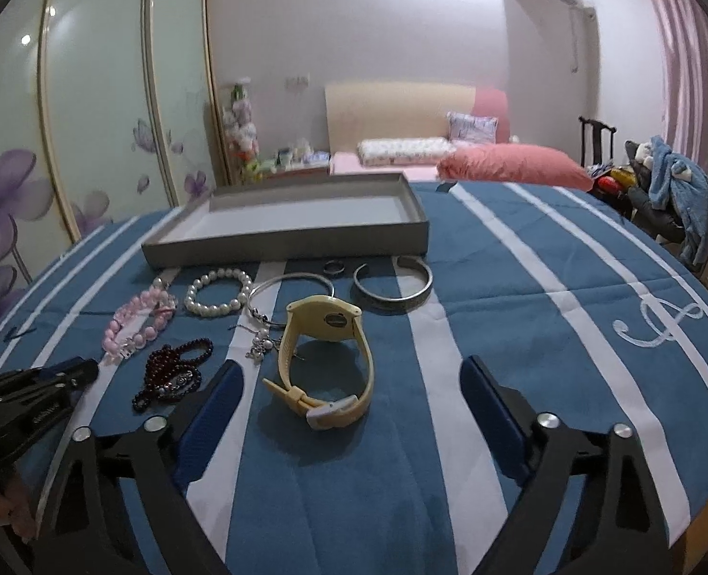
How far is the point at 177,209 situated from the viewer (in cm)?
49.9

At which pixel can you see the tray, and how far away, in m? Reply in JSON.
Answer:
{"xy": [286, 242], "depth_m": 0.276}

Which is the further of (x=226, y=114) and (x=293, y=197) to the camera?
(x=226, y=114)

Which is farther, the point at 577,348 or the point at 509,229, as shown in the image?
the point at 509,229

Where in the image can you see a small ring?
(334, 267)

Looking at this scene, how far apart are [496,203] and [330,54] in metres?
2.104

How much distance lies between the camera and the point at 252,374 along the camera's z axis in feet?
0.580

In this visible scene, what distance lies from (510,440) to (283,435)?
11.6cm

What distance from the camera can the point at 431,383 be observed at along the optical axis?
163mm

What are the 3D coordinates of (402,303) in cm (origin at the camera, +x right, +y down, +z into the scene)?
(3.6, 1.2, 22.0)

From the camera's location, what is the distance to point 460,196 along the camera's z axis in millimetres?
425

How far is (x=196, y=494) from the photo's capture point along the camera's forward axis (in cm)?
10.8

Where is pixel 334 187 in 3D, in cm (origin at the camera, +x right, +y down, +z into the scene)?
(-3.0, -15.5, 44.1)

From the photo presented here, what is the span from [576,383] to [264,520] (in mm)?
194

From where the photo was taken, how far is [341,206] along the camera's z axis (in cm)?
40.5

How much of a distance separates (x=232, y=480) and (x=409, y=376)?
0.384 ft

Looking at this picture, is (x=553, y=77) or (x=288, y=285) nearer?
(x=288, y=285)

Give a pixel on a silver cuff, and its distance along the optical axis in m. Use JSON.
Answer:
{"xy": [394, 286], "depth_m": 0.246}

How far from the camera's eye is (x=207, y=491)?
11.1 cm

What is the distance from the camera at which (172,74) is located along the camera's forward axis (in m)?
1.189

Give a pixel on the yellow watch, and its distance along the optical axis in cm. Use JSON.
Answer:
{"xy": [327, 353], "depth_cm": 19.0}
